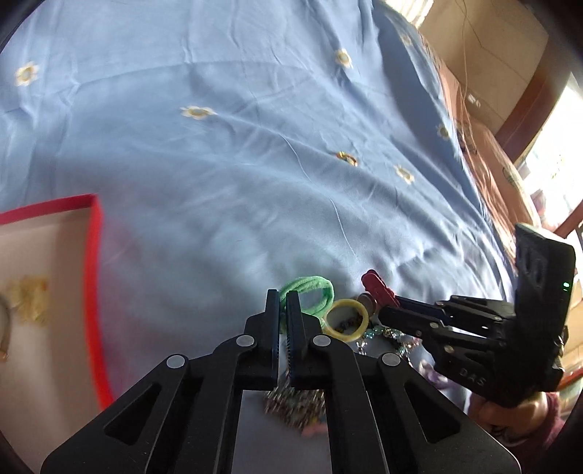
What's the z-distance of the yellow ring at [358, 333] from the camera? 153 millimetres
